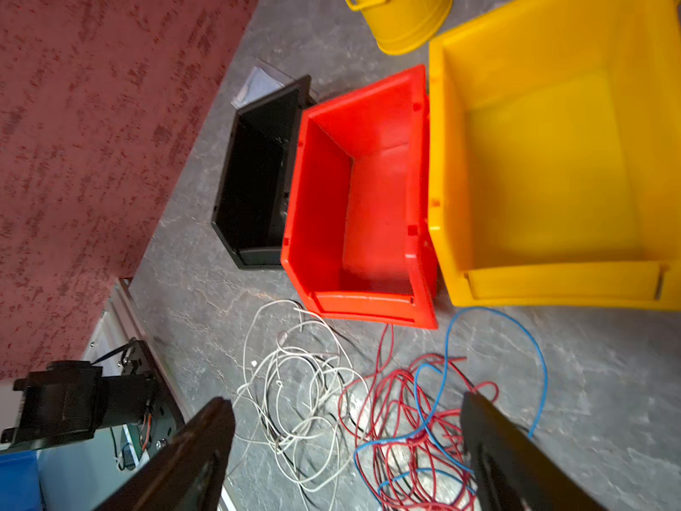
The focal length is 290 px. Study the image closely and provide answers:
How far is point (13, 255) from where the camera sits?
51.3 cm

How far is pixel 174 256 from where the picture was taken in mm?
521

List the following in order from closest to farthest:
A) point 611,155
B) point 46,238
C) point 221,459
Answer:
point 221,459
point 611,155
point 46,238

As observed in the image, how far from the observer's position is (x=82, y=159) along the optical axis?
0.531 m

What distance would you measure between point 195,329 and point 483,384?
15.36 inches

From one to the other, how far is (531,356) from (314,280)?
0.581 feet

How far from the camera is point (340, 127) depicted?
10.88 inches

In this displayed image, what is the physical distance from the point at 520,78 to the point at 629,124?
0.079 m

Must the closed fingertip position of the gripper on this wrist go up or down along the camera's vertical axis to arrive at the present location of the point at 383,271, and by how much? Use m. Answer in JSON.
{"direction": "up", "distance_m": 0.035}

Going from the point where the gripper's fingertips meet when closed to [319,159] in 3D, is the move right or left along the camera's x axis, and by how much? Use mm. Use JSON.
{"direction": "left", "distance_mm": 22}

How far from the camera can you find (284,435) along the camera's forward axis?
300 mm

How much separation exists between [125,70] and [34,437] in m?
0.551

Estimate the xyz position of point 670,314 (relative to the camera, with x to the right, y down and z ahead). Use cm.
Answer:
(19.4, 3.2, 16.7)

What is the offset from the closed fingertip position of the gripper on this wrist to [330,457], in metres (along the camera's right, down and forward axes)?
(-0.010, 0.123, 0.170)

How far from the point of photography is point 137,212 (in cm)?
62.4

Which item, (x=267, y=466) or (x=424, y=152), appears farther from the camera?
(x=267, y=466)

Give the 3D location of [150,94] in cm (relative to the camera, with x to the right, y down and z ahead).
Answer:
(-37.6, -29.9, 56.6)

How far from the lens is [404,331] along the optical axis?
0.254m

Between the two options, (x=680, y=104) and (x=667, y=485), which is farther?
(x=667, y=485)

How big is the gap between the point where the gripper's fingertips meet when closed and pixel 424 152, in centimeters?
16.4

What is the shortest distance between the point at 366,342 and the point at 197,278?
31.8 centimetres

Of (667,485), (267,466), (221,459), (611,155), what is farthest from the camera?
(267,466)

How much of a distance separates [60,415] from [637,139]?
575mm

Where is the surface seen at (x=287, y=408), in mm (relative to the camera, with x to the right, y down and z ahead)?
(-55, 150, 305)

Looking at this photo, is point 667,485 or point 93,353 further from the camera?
point 93,353

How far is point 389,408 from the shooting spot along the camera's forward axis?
24.5 cm

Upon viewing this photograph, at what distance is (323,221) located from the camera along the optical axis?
28.0 centimetres
